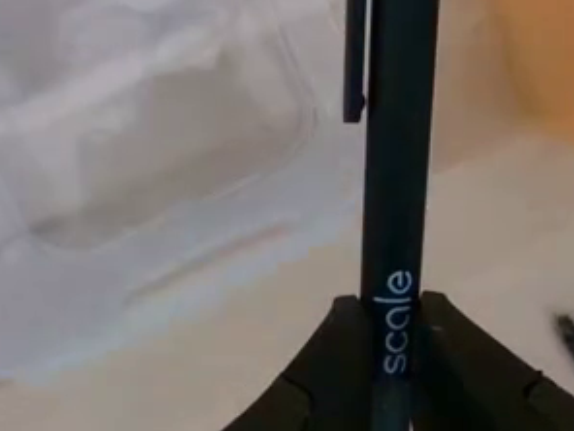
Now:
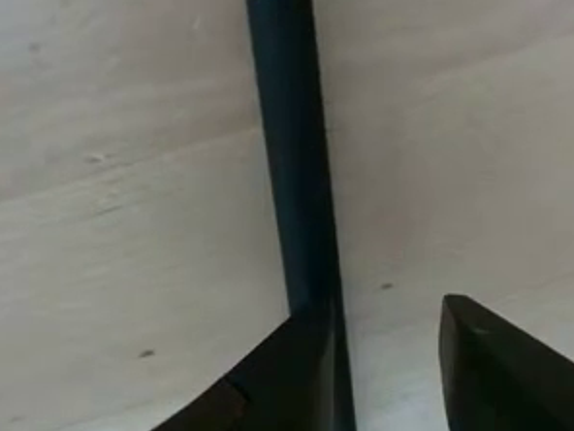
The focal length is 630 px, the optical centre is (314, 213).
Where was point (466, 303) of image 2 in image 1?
on the gripper
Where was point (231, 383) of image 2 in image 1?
on the gripper
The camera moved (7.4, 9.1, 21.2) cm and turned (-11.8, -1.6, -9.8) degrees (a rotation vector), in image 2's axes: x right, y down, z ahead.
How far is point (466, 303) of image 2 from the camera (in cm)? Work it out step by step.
Same point in image 1: it moves with the camera, so can't triangulate
Estimated depth: about 9.9 cm
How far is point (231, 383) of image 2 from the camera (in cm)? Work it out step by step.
Same point in image 1: it moves with the camera, so can't triangulate
Estimated depth: about 7.0 cm
